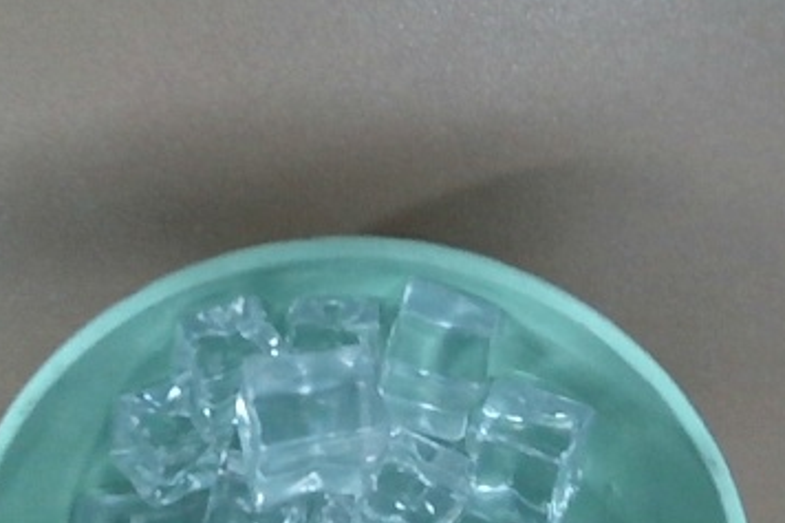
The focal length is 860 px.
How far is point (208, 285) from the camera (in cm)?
13.9
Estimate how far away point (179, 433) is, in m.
0.16
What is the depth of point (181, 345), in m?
0.16
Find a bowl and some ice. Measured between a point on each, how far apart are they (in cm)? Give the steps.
Bowl: pixel (656, 521), depth ≈ 16.3 cm
Ice: pixel (444, 329), depth ≈ 16.1 cm
Offset in the image plane ≈ 5.5 cm
Depth offset = 16.3 - 16.1 = 0.2 cm
Straight-line distance = √(offset in the image plane² + depth offset²) = √(5.5² + 0.2²) = 5.5 cm
